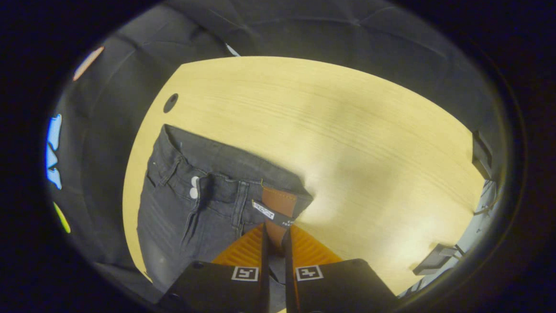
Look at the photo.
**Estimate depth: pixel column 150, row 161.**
22.8 centimetres.

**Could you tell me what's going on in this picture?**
A gripper reaches toward a dark pair of jeans lying on a light wooden table, seen through a fisheye camera.

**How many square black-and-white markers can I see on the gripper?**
There are two square markers on the gripper.

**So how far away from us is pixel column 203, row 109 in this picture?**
22.7 centimetres.

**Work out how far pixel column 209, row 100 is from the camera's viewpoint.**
23.0 centimetres.

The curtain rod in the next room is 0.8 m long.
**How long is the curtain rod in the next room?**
The curtain rod is 0.8 m long.

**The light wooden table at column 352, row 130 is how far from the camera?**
15.7 centimetres.

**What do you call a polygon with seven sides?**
A heptagon

